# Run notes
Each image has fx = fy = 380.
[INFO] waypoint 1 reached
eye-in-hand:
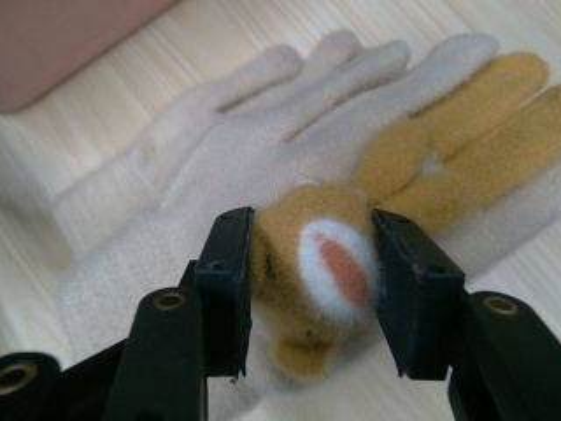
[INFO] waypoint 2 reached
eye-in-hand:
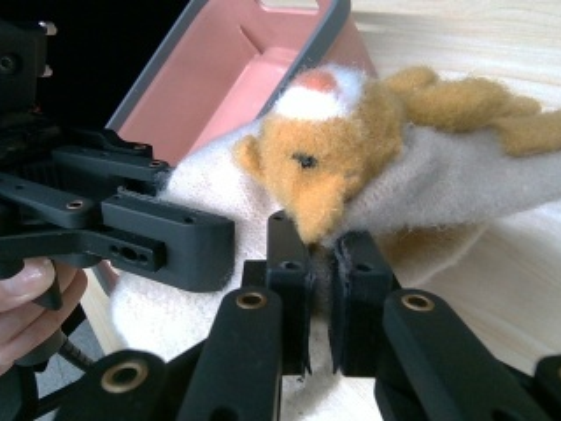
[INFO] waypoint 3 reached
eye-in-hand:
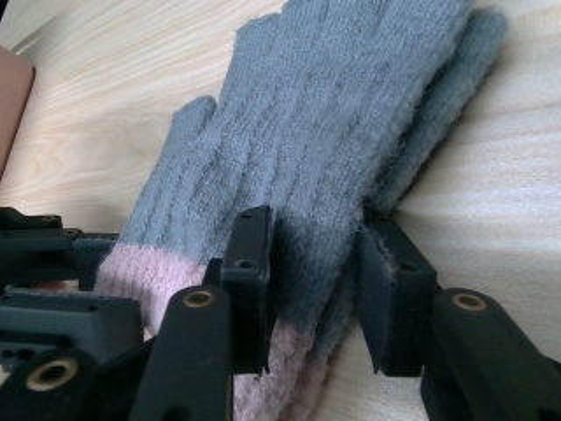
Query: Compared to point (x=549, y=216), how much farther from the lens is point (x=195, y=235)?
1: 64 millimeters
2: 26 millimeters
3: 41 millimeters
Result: 2
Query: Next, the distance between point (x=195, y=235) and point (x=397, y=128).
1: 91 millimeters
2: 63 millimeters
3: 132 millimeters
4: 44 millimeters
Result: 2
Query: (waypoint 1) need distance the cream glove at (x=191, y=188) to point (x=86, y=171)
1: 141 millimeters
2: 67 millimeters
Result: 1
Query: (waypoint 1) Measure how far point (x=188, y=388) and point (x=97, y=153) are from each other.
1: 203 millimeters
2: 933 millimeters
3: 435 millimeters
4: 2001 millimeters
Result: 1
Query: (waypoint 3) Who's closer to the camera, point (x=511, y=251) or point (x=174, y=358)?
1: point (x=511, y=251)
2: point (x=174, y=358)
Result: 2
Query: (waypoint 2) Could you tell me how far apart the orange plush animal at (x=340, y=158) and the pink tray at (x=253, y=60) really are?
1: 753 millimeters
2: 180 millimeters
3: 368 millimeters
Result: 3
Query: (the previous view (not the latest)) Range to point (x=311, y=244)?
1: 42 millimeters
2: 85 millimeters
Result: 2
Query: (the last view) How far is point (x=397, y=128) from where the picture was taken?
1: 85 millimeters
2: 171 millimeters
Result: 1
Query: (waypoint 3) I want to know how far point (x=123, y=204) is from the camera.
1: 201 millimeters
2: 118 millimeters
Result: 1
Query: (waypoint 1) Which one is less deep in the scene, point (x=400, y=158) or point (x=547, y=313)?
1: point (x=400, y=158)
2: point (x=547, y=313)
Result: 1
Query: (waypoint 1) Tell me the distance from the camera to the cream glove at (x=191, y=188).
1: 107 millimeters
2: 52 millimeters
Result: 1
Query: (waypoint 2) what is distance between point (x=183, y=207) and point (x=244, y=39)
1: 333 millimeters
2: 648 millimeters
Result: 1
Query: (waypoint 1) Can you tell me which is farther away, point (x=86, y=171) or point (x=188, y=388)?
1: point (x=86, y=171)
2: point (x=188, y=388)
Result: 1
